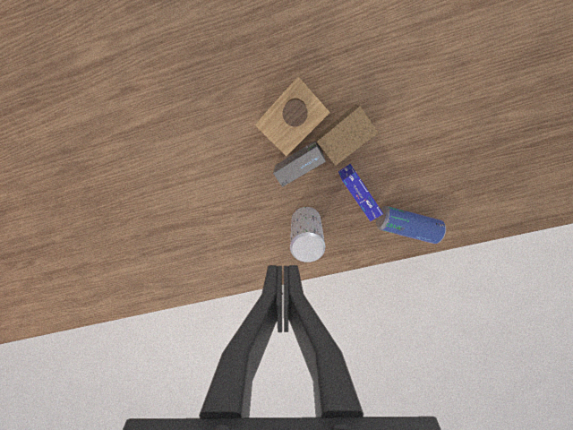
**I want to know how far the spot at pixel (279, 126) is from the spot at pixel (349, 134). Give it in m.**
0.13

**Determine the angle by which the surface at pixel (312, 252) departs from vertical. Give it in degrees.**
90

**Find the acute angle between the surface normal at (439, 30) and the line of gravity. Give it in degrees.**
0

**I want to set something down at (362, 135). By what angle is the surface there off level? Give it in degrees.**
0

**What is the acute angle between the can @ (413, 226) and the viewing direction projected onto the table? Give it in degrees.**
80

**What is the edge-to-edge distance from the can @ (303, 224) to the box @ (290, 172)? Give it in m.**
0.08

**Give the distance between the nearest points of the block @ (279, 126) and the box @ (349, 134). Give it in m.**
0.02

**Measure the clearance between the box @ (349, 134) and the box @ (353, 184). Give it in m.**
0.03

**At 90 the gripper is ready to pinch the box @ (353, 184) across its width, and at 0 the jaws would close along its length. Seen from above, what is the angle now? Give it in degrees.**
53

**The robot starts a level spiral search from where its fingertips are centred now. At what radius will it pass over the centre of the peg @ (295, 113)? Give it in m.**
0.05

